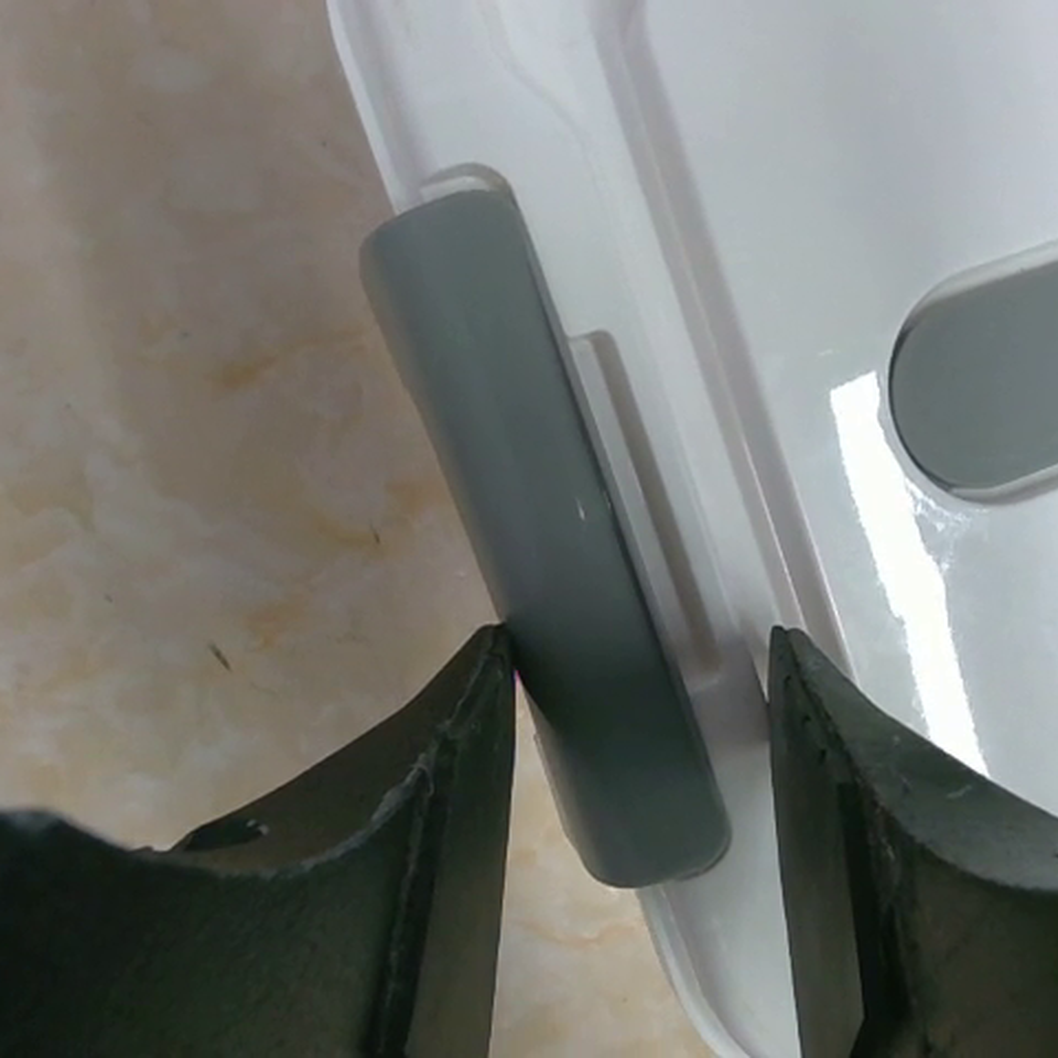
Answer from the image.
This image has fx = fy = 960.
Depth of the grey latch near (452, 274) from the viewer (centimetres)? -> 12.8 centimetres.
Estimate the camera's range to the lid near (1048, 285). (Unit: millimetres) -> 151 millimetres.
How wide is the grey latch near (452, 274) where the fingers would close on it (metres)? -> 0.020 metres.
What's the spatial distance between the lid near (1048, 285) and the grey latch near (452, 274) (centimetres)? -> 9.3 centimetres.
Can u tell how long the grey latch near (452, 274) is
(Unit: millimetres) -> 100 millimetres.
